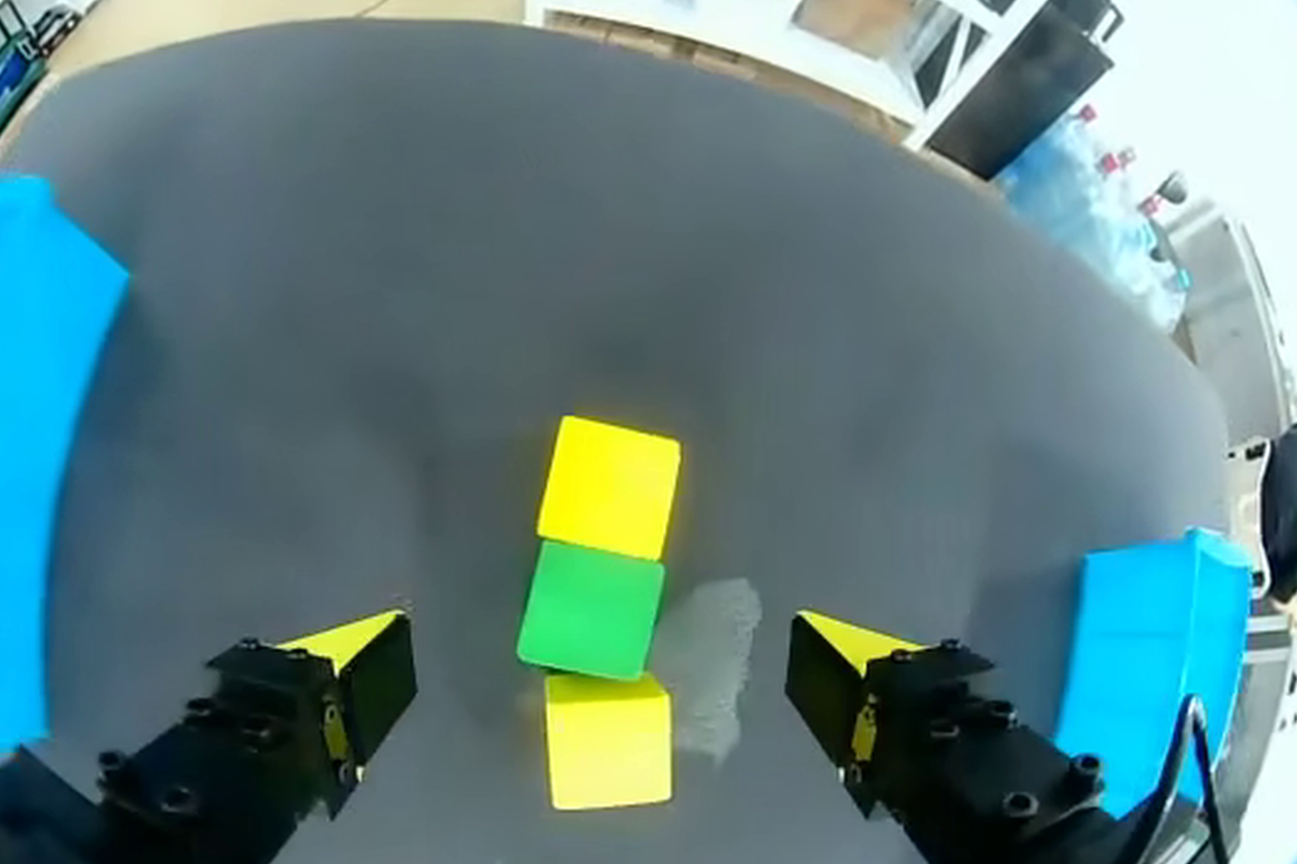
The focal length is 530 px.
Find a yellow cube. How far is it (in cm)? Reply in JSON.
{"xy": [612, 474], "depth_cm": 12.1}
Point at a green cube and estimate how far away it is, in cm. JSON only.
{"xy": [595, 597], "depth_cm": 11.4}
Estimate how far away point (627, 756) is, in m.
0.11
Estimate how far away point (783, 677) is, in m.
0.14
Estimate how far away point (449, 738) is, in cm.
12.6
